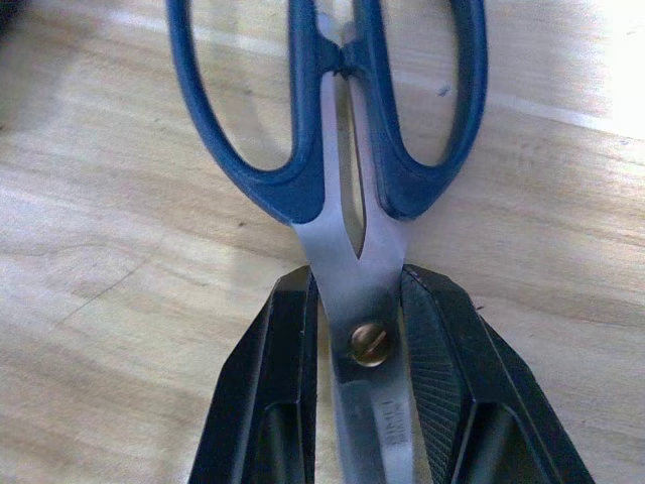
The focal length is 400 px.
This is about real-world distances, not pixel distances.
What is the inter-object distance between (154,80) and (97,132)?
23mm

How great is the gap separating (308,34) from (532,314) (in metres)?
0.094

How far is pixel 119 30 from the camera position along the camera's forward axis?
0.386ft

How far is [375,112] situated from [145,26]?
7.6cm

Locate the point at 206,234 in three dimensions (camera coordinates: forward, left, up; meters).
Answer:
(0.110, 0.032, 0.003)

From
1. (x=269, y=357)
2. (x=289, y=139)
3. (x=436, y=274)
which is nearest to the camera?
(x=269, y=357)

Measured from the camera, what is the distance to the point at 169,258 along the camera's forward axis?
0.109 meters

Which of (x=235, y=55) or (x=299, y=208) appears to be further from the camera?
(x=235, y=55)

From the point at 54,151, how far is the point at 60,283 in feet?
0.127

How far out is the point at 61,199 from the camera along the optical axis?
112 millimetres

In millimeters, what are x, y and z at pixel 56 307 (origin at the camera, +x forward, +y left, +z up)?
(108, 73, -17)

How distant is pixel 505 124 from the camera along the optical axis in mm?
113

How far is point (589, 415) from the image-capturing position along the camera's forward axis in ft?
0.336

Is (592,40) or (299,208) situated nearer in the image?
(299,208)

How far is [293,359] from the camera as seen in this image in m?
0.067

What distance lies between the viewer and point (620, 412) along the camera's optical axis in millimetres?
103

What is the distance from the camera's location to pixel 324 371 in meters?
0.100

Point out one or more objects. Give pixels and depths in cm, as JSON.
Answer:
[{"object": "dark-handled scissors", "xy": [343, 151], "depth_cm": 10.4}]
